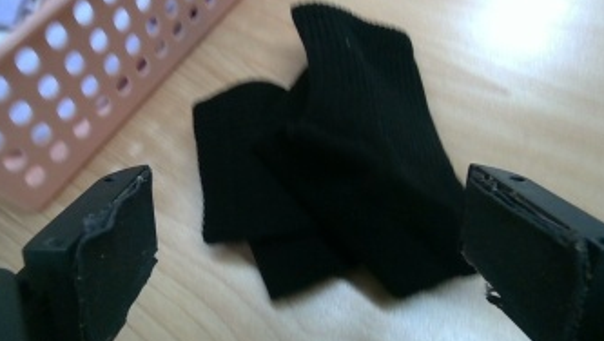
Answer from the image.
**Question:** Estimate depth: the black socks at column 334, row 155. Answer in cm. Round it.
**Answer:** 15

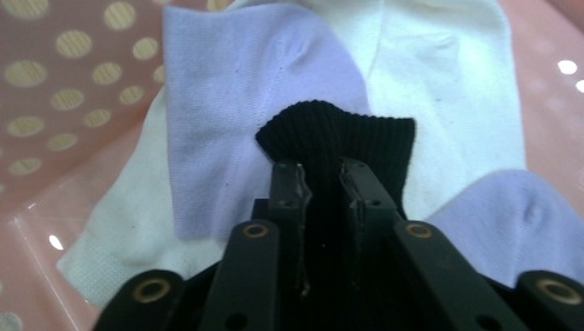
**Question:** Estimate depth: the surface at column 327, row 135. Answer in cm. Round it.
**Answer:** 10

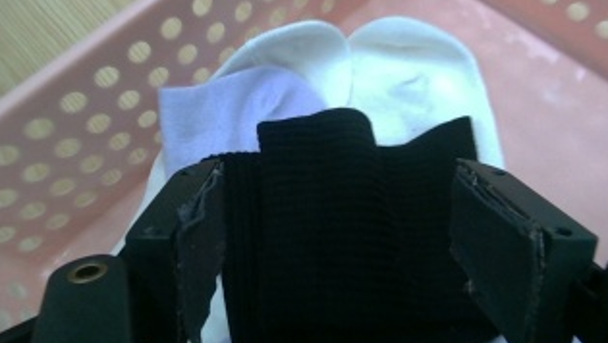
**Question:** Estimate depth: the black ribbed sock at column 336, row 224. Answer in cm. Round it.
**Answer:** 12

